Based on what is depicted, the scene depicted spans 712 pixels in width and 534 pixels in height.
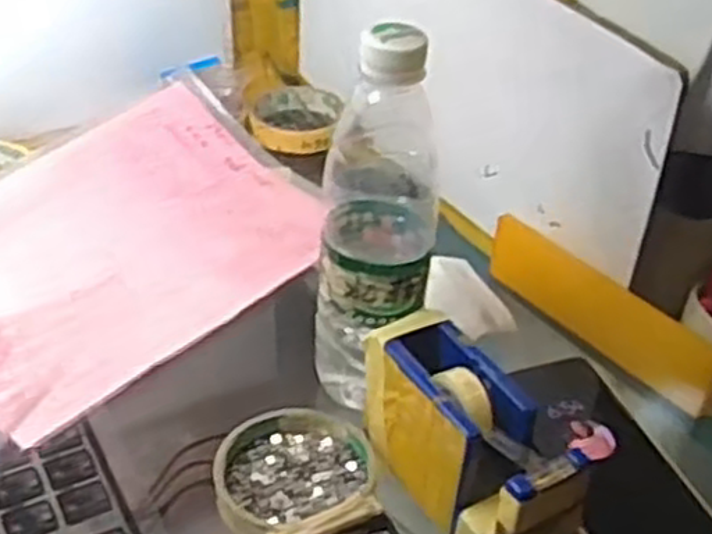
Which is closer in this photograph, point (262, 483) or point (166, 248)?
point (262, 483)

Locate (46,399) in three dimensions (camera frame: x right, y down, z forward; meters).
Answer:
(-0.179, 0.077, 0.567)

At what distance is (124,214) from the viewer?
0.71 metres

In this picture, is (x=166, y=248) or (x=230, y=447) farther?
(x=166, y=248)

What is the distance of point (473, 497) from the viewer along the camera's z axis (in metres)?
0.46

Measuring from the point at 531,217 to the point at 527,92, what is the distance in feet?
0.30

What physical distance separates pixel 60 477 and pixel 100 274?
0.552ft

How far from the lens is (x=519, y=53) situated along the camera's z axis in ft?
2.10

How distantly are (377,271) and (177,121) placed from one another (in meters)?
0.34

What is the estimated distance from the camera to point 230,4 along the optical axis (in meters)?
0.87

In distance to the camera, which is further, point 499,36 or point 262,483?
point 499,36

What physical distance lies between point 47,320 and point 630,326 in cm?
37.3

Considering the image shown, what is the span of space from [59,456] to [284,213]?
0.26 metres

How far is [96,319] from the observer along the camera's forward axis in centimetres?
61.7

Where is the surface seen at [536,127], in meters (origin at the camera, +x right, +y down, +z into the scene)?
(0.125, -0.097, 0.652)

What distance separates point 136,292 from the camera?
0.64 metres

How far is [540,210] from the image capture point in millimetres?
673

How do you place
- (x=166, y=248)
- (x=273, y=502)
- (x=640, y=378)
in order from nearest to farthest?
1. (x=273, y=502)
2. (x=640, y=378)
3. (x=166, y=248)

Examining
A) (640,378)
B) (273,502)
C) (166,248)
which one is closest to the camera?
(273,502)

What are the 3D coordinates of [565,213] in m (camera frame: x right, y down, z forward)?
(0.146, -0.038, 0.654)

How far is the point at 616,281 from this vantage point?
614mm

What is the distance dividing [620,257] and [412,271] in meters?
0.18

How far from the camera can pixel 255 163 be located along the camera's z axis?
2.576 ft
